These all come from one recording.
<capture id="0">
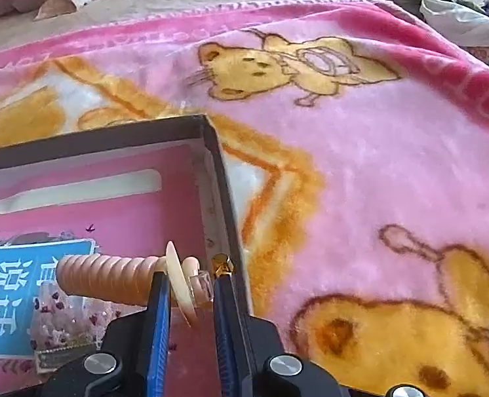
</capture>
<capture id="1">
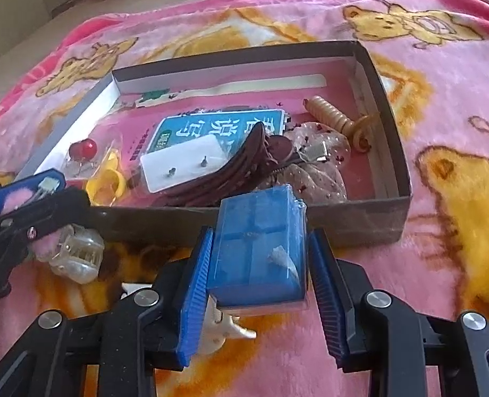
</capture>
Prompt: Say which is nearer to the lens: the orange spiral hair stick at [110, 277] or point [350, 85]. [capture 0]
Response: orange spiral hair stick at [110, 277]

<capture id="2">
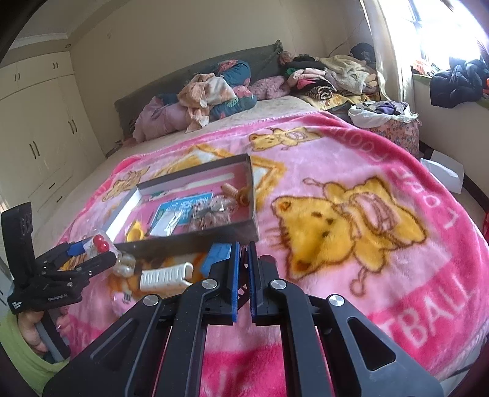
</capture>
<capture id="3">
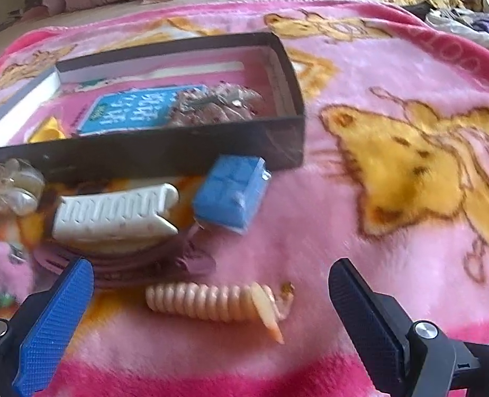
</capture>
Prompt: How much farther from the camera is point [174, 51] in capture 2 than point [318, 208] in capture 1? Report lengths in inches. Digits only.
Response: 58.6

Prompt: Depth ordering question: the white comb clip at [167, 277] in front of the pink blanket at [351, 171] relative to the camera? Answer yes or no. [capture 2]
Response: yes

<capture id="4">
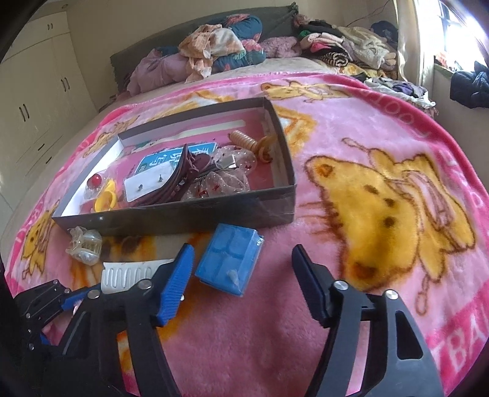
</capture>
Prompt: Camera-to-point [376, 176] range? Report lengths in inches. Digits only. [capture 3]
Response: 8.1

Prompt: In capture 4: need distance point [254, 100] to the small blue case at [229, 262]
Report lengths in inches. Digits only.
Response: 10.4

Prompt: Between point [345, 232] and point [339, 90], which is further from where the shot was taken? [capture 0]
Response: point [339, 90]

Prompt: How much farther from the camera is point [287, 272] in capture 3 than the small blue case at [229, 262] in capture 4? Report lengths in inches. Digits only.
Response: 2.3

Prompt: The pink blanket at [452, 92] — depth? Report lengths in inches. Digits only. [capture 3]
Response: 11.5

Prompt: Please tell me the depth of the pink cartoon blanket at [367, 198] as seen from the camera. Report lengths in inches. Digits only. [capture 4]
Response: 5.6

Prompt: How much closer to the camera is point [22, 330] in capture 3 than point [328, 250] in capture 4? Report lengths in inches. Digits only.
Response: 2.2

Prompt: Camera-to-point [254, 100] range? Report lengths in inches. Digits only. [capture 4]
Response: 10.9

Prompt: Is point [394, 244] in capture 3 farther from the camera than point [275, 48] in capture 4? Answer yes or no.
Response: no

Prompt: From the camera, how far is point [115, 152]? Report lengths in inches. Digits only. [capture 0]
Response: 11.2

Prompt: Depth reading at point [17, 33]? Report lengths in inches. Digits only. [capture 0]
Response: 31.0

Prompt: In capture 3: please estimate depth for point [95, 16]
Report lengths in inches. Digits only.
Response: 37.9

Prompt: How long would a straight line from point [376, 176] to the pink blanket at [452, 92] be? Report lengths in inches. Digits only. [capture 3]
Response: 7.7

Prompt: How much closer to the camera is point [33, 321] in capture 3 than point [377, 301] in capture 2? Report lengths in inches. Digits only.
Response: 2.6

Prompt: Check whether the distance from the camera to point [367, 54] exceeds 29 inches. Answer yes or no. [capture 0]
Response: no

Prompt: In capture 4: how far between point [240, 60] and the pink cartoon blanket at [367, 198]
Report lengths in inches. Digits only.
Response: 45.0

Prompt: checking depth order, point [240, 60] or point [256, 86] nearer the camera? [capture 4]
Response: point [256, 86]

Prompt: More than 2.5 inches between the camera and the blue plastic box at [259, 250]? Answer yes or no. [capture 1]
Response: yes

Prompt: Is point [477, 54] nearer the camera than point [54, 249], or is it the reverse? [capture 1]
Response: point [54, 249]

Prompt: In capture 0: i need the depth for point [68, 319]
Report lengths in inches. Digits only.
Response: 6.3

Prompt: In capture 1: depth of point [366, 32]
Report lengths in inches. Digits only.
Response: 15.6

